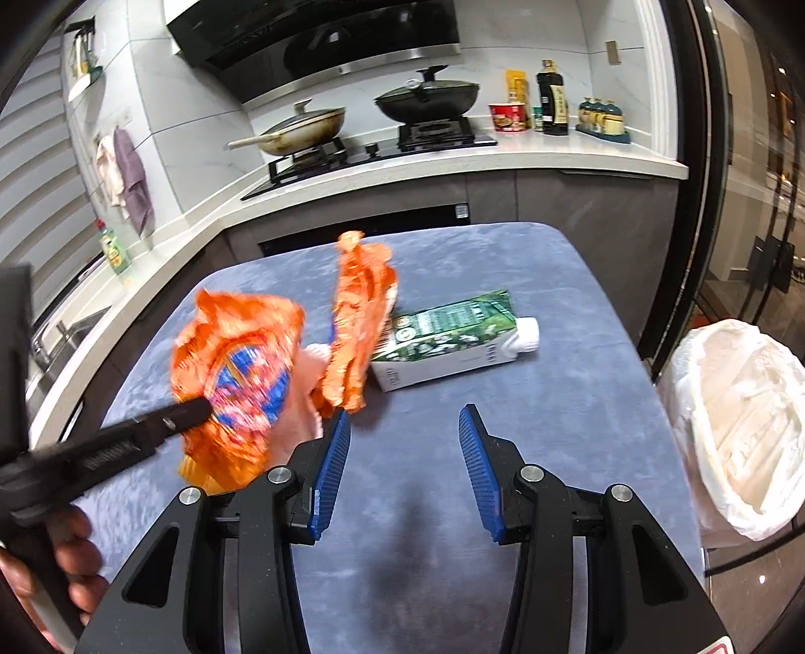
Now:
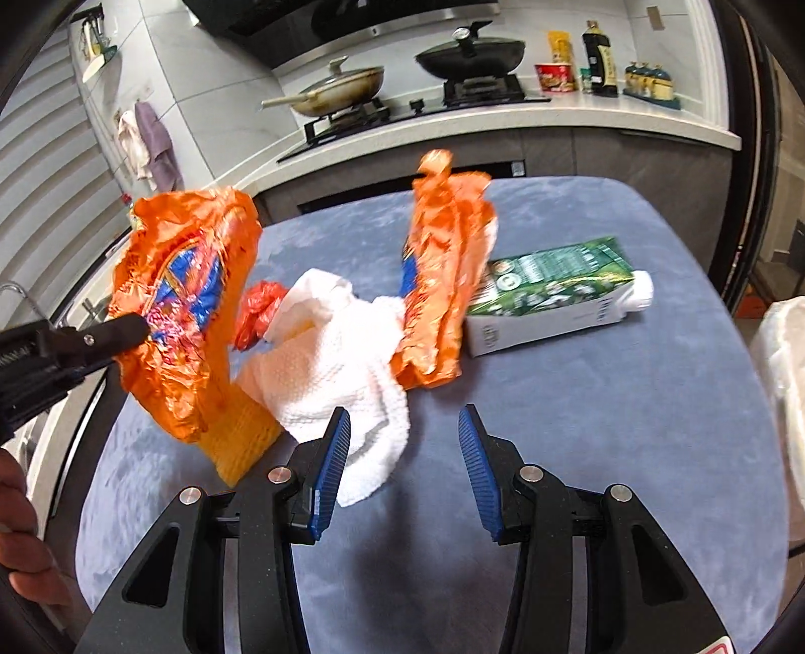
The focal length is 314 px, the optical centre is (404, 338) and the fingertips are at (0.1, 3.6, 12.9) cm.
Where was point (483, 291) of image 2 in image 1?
[384, 342]
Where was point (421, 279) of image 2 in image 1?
[337, 333]
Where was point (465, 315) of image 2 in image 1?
[369, 361]
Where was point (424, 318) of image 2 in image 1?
[336, 364]
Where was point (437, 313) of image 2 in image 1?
[345, 360]
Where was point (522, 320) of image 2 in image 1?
[417, 364]
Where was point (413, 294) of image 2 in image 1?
[334, 344]
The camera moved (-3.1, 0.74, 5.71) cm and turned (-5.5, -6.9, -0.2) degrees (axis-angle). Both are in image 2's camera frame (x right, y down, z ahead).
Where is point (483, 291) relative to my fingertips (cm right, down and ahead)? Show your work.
Match in image 1: (384, 342)
Lens distortion: small
Corrected for the turn = (384, 342) rotated by (5.5, 6.9, 0.2) degrees = (422, 312)
Shift in x = 422 - 483 = -61 px
Pixels from centre = 422 - 404 = 18 px
Depth = (focal length · move right - pixels from centre · move ahead) / shift = (314 · (-3.1) - 18 · 5.71) / (-61) = (-973.4 - 102.78) / (-61) = -1076.18 / (-61) = 17.6 cm
Right of the camera ≈ 4.6 cm
Down from the camera ≈ -2.7 cm
From the fingertips = (right, down, depth) - fingertips = (4.6, -2.7, 17.6) - (0.1, 3.6, 12.9) = (4.5, -6.3, 4.7) cm
Between the fingers? no
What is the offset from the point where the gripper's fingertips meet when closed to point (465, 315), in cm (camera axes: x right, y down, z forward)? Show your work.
Match in image 1: (369, 361)
Lens distortion: small
Corrected for the turn = (369, 361) rotated by (5.5, 6.9, 0.2) degrees = (407, 331)
Shift in x = 407 - 465 = -58 px
Pixels from centre = 407 - 404 = 3 px
Depth = (focal length · move right - pixels from centre · move ahead) / shift = (314 · (-3.1) - 3 · 5.71) / (-58) = (-973.4 - 17.13) / (-58) = -990.53 / (-58) = 17.1 cm
Right of the camera = (x - centre x) · depth / focal length = (465 - 404) · 17.1 / 314 = 3.3 cm
Down from the camera = (y - centre y) · depth / focal length = (315 - 338) · 17.1 / 314 = -1.3 cm
From the fingertips = (right, down, depth) - fingertips = (3.3, -1.3, 17.1) - (0.1, 3.6, 12.9) = (3.2, -4.9, 4.2) cm
Between the fingers? no
